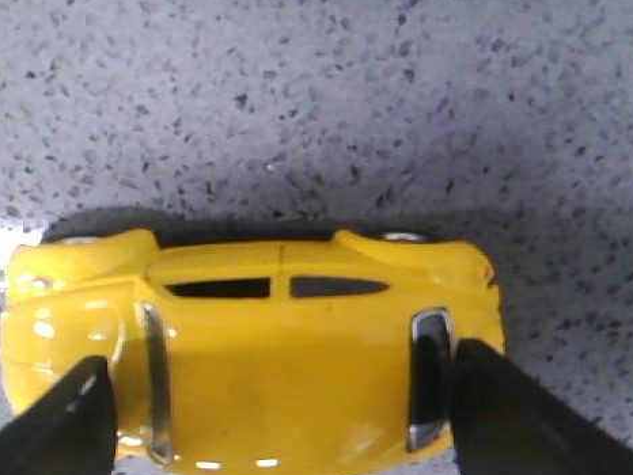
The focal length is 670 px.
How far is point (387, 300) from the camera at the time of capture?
12.2 cm

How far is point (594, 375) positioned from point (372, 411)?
0.067 metres

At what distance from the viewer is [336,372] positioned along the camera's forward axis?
119mm

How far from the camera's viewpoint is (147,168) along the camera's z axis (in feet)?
0.476

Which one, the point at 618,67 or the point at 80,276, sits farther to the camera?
the point at 618,67

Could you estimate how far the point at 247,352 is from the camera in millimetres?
117

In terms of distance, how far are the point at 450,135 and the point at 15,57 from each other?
0.095m

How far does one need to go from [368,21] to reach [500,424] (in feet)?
0.285

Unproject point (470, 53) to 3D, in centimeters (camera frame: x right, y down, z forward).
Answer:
(3.3, -4.0, 14.5)

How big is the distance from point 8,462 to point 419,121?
0.341ft

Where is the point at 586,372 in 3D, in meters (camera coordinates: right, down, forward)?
(0.062, 0.031, 0.161)

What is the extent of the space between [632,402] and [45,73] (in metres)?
0.152

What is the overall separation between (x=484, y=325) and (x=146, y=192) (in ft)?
0.250

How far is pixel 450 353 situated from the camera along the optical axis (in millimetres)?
125

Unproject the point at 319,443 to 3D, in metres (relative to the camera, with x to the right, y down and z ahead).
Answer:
(0.001, 0.036, 0.120)

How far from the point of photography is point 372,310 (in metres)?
0.120

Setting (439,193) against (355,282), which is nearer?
(355,282)

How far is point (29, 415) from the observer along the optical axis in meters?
0.090

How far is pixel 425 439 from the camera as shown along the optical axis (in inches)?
4.92

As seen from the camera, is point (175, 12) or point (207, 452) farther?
point (175, 12)

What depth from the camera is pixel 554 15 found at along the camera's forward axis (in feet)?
0.475
